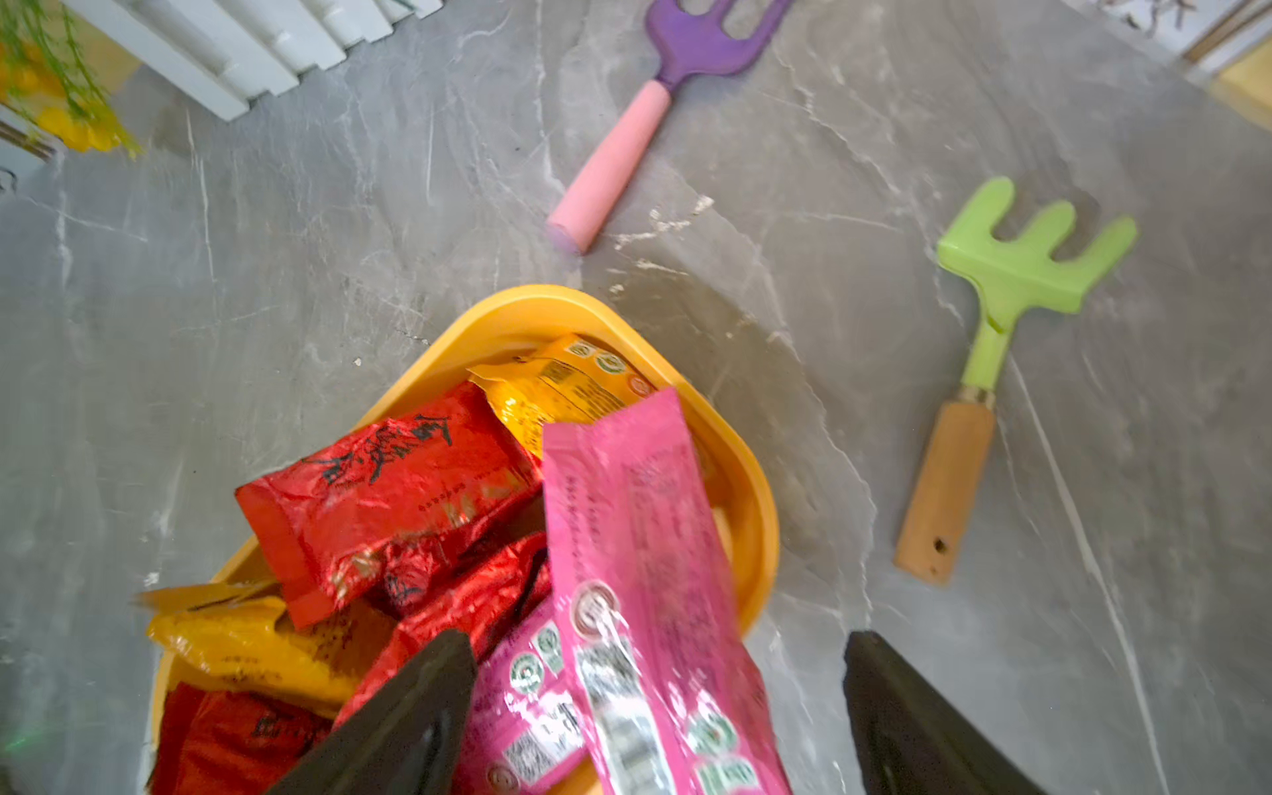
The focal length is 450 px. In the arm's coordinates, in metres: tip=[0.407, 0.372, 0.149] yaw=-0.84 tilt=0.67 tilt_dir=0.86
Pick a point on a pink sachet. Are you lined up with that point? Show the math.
Pink sachet: pixel (668, 686)
Spot straight below the gripper: (660, 612)
Offset right in the picture ≈ 0.003 m
Offset up in the picture ≈ -0.018 m
Picture right, in the arm's axes = (cos(yaw), sin(yaw)) = (cos(-0.84), sin(-0.84)) = (0.667, -0.745)
Picture up, in the arm's axes = (-sin(yaw), cos(yaw)) = (0.745, 0.667)
Move = offset right × picture right + offset up × picture up = 0.003 × (0.667, -0.745) + (-0.018) × (0.745, 0.667) = (-0.011, -0.014) m
New position = tip + move = (0.407, 0.372) + (-0.011, -0.014) = (0.396, 0.358) m
Distance to move = √((-0.011)² + (-0.014)²) = 0.018 m
Lined up (within 0.02 m)? 0.018 < 0.02, so yes
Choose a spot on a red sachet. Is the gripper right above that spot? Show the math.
Red sachet: pixel (373, 515)
Spot straight below the gripper: (660, 612)
Offset right in the picture ≈ -0.107 m
Offset up in the picture ≈ 0.023 m
Picture right, in the arm's axes = (cos(yaw), sin(yaw)) = (cos(-0.84), sin(-0.84)) = (0.667, -0.745)
Picture up, in the arm's axes = (-sin(yaw), cos(yaw)) = (0.745, 0.667)
Move = offset right × picture right + offset up × picture up = -0.107 × (0.667, -0.745) + 0.023 × (0.745, 0.667) = (-0.054, 0.095) m
New position = tip + move = (0.407, 0.372) + (-0.054, 0.095) = (0.353, 0.467) m
Distance to move = √((-0.054)² + 0.095²) = 0.109 m
Lined up (within 0.02 m)? 0.109 ≥ 0.02, so no
